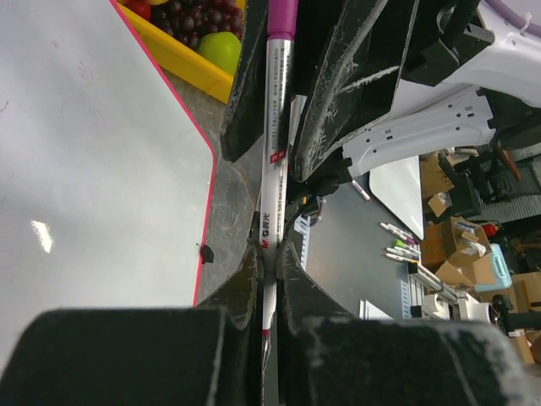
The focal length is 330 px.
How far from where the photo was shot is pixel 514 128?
0.405m

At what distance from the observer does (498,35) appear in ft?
0.901

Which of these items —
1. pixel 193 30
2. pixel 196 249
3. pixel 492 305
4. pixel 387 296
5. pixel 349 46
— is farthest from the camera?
pixel 492 305

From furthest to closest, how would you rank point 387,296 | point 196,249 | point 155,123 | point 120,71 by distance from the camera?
point 387,296, point 196,249, point 155,123, point 120,71

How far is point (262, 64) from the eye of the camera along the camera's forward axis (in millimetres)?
134

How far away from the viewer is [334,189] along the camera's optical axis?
1.676ft

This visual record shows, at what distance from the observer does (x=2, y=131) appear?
0.184 metres

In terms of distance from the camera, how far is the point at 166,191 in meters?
0.344

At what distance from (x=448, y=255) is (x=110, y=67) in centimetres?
250.5

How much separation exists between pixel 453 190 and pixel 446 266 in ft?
3.382

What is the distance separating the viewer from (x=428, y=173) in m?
2.857

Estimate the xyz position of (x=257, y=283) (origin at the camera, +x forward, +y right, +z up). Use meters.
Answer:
(0.102, -0.006, -0.025)

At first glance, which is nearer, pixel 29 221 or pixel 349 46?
pixel 349 46

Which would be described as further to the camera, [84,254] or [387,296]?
[387,296]

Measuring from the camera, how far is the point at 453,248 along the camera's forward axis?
2.313m

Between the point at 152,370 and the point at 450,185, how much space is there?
326.2cm

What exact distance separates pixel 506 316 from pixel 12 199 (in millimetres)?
1128

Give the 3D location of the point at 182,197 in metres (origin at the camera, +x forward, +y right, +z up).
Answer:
(0.374, -0.106, 0.007)

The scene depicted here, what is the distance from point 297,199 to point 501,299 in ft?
2.537

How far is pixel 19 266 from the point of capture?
7.20 inches

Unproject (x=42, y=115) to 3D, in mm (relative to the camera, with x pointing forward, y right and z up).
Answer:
(212, -151, 57)

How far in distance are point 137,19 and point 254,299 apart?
0.443 meters

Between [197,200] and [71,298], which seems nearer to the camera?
[71,298]
